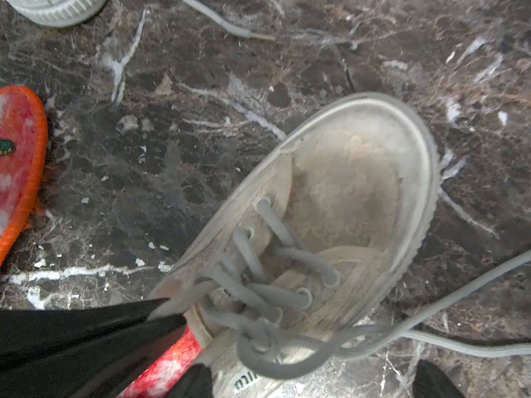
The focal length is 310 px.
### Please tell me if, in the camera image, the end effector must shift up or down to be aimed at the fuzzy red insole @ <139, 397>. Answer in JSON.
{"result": "down"}

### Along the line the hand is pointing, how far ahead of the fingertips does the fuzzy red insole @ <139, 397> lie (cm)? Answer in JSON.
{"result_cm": 5.3}

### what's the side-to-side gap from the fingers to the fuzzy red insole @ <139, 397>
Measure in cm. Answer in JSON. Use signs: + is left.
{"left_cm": 10.2}

